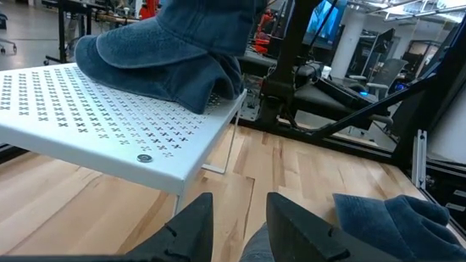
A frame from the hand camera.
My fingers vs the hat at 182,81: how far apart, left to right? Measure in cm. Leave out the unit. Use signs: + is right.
-5

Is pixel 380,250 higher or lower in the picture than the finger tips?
lower

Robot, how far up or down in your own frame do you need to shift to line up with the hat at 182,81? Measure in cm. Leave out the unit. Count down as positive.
-3

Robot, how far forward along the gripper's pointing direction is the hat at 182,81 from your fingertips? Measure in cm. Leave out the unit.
21

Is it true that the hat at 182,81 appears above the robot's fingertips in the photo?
yes

